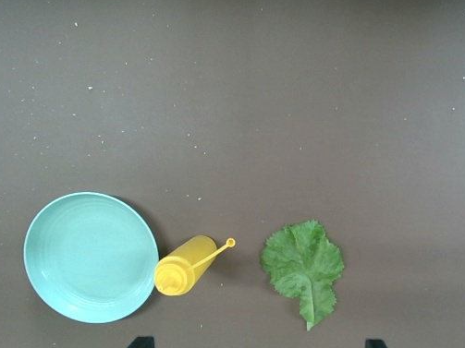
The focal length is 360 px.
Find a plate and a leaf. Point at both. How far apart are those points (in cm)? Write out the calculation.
Plate: at (91, 248), depth: about 54.2 cm
Leaf: at (301, 261), depth: about 54.2 cm
Gap across the image: about 32.2 cm
Depth gap = 54.2 - 54.2 = 0.0 cm
Distance = sqrt(gap across the image^2 + depth gap^2) = sqrt(32.2^2 + 0.0^2) = 32.2 cm
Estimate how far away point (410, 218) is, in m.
0.55
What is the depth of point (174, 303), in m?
0.56
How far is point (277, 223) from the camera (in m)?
0.55
